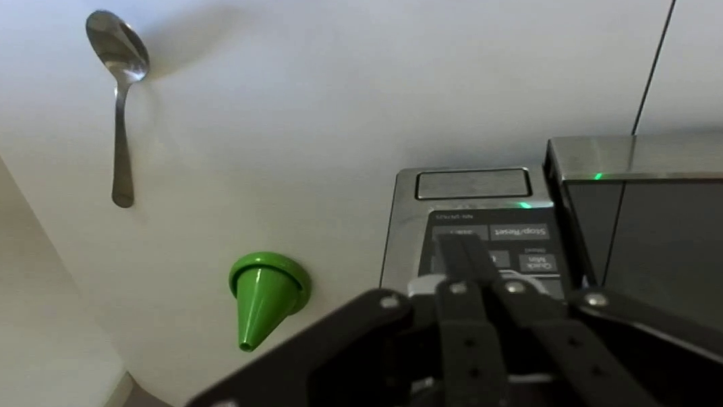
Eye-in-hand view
At what distance from the camera does the spot at [404, 227] appear in cm? Reply in plain English. From the lens, the spot at [404, 227] is about 26.6 cm away.
Which is closer to the camera if you compare the spot at [243, 239] and the spot at [502, 143]? Reply in plain English. Between the spot at [243, 239] and the spot at [502, 143], the one more in the foreground is the spot at [502, 143].
The spoon seen at [121, 114] to the spot at [404, 214], how far in cm? Reply in plain English. The estimated distance from the spot at [404, 214] to the spoon seen at [121, 114] is 21.2 cm.
The green cone seen at [266, 297] is it farther from camera than the spot at [685, 21]? Yes.
Between the spot at [11, 142] and the green cone seen at [266, 297], how far is it in cm? Reply in plain English. From the green cone seen at [266, 297] to the spot at [11, 142] it is 22.1 cm.
Give the depth of the spoon seen at [121, 114] relative to the camera. (in cm) Reply in plain English. Relative to the camera, the spoon seen at [121, 114] sits at a depth of 34.4 cm.
Estimate the depth separation of the spot at [11, 142] relative to the spot at [404, 214]. (in cm) Reply in plain English. Depth-wise, the spot at [11, 142] exceeds the spot at [404, 214] by 10.0 cm.
Tell me if the spot at [638, 54] is nearer to the camera than 11 cm. No.
